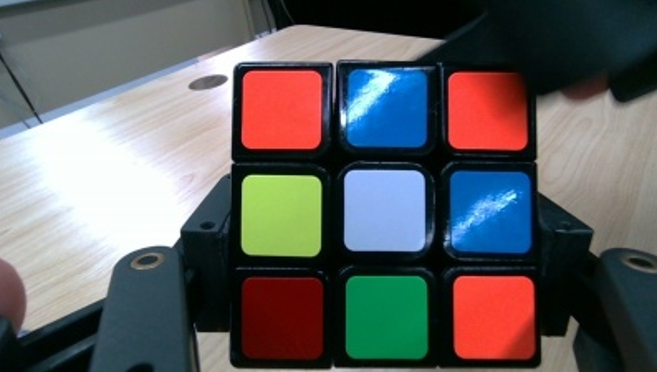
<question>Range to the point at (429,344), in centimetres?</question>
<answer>about 6.7cm</answer>
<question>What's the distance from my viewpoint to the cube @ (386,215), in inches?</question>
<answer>about 2.7in</answer>
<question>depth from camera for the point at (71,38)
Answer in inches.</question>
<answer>about 51.4in</answer>
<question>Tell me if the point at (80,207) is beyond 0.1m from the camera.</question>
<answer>yes</answer>
